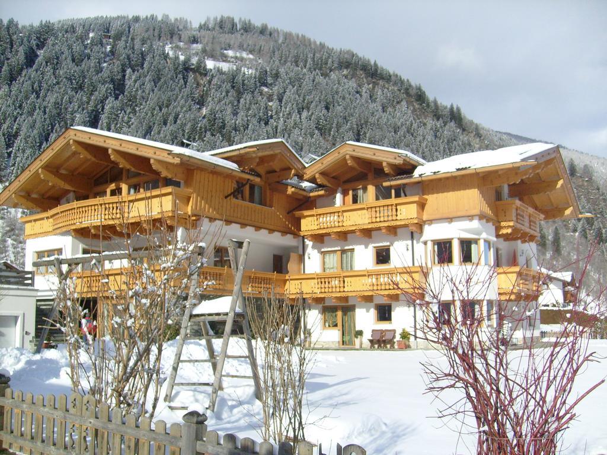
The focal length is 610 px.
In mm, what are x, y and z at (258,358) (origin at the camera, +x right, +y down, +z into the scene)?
(-1155, 3373, 15812)

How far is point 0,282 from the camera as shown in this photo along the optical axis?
18766mm

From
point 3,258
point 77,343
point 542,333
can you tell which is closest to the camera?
point 77,343

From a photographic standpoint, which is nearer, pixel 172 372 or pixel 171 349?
pixel 172 372

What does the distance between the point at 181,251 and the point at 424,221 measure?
1896cm

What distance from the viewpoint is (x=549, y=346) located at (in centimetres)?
594

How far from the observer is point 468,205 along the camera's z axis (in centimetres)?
2420

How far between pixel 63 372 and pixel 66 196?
20018 millimetres

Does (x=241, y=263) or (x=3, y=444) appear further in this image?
(x=241, y=263)

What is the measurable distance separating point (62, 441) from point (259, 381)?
2.66 m

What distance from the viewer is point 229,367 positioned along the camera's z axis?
12.8 m

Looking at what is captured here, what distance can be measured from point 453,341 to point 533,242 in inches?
1085

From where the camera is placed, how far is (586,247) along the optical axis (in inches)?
3140

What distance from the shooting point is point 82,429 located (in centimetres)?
665

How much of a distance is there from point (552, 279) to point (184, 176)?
1964 centimetres

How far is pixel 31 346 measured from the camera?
16875mm

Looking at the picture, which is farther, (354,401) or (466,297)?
(354,401)

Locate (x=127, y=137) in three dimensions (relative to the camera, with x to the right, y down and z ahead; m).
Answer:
(-6.75, -3.45, 23.53)

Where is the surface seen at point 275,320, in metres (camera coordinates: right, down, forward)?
(-0.35, 1.17, 7.67)

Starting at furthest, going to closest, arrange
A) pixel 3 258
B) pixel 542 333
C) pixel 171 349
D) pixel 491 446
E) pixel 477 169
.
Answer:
pixel 3 258 > pixel 542 333 > pixel 477 169 > pixel 171 349 > pixel 491 446

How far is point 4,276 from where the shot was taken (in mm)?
19422

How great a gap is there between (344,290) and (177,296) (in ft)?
63.3

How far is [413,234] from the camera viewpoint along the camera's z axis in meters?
25.9
